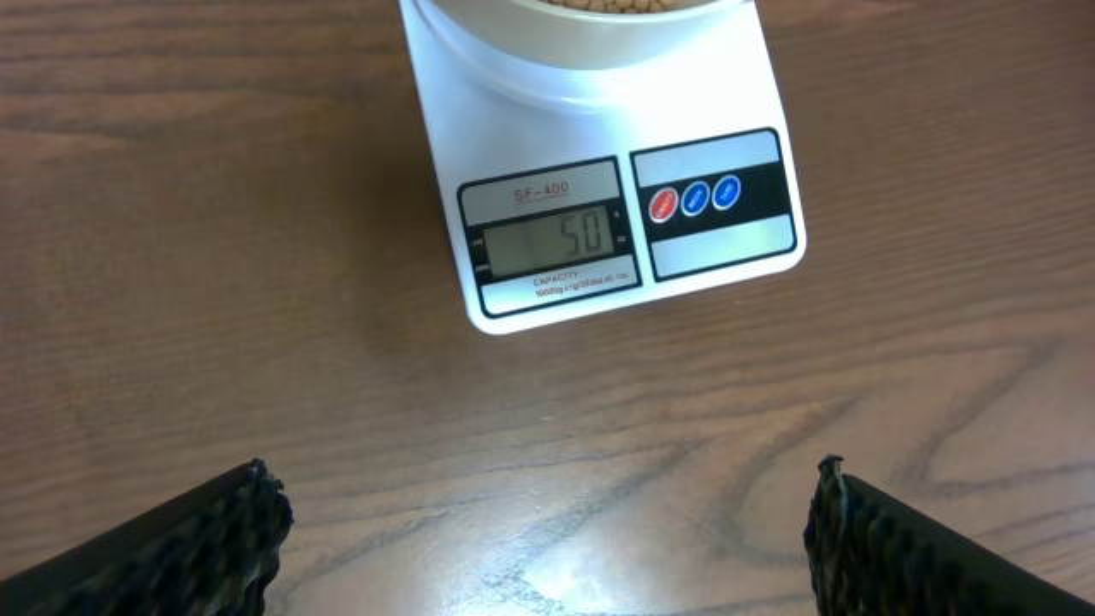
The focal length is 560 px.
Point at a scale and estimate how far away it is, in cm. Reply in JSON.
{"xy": [512, 103], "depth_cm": 22.3}
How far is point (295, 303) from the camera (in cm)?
23.0
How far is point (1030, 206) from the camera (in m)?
0.28
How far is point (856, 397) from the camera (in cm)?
25.5
